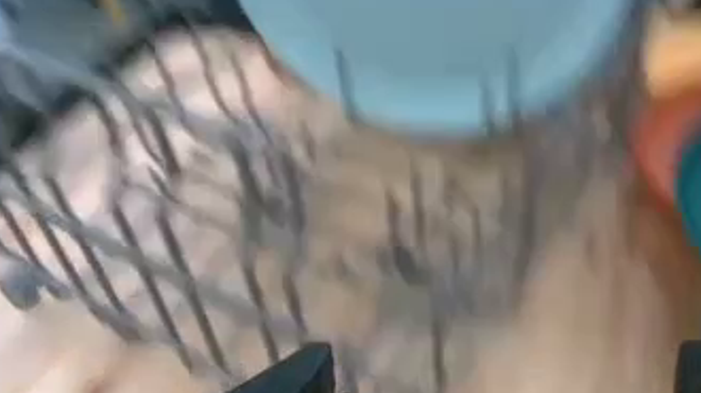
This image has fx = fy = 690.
If the camera wanted to lean toward the orange plate at (678, 115), which way would it lean, left or right? Answer: right
Rotate the picture 90 degrees clockwise: which edge, bottom or top, is the orange plate at (678, 115) now closer to? Answer: bottom
